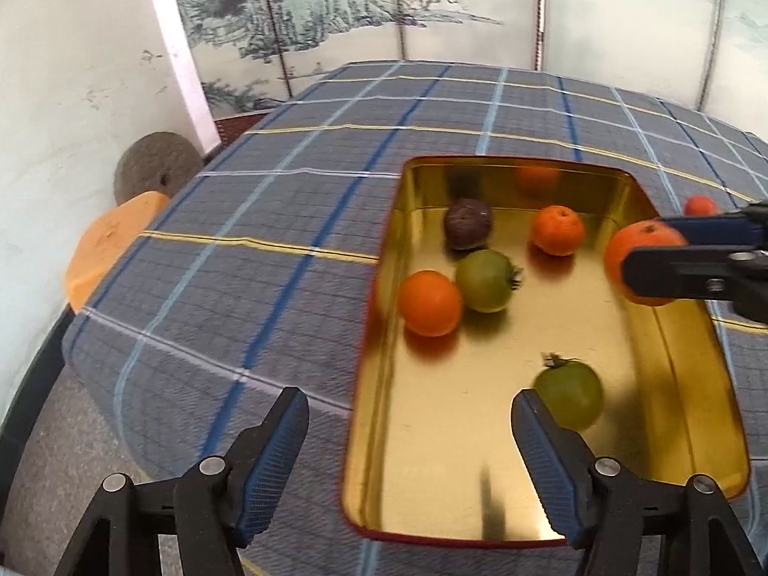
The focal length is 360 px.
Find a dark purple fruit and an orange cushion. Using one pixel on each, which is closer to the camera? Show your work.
Dark purple fruit: pixel (468, 223), depth ≈ 23.9 cm
Orange cushion: pixel (106, 247), depth ≈ 60.7 cm
Depths: 23.9 < 60.7
Closer: dark purple fruit
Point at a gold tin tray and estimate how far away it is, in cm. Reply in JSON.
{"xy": [441, 487], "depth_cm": 15.6}
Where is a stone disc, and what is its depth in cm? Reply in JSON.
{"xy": [155, 164], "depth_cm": 119.2}
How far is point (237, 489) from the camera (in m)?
0.07
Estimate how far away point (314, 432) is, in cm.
17.9
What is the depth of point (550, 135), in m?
0.37
